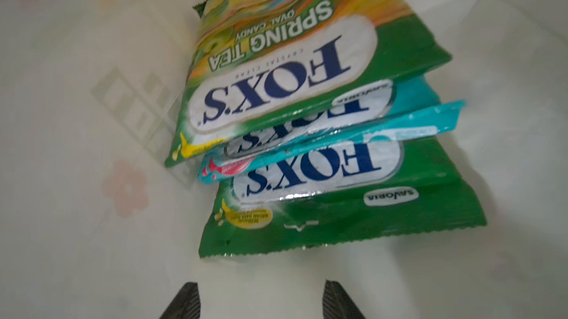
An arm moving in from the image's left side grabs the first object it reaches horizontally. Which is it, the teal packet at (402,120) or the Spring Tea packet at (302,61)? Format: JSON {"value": "the Spring Tea packet"}
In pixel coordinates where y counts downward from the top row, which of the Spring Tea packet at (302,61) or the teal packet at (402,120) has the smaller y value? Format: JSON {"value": "the Spring Tea packet"}
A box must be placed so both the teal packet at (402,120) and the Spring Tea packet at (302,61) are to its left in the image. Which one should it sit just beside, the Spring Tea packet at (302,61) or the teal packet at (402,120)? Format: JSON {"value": "the teal packet"}
